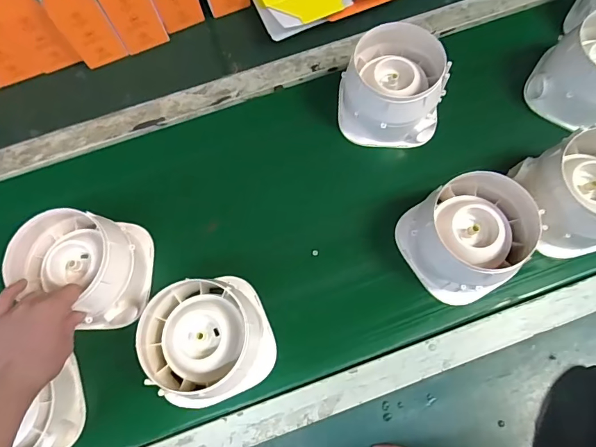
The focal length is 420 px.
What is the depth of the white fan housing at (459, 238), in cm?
49.5
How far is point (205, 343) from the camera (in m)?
0.43
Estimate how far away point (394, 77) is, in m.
0.52
